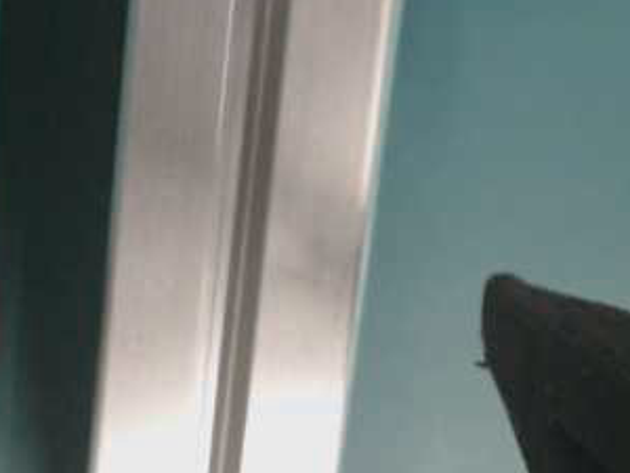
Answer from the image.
depth of the point at (32, 13) (cm): 20.7
true distance the point at (431, 455) to the point at (32, 13) (cm): 9.8
the point at (431, 423) range from camera (cm): 22.7
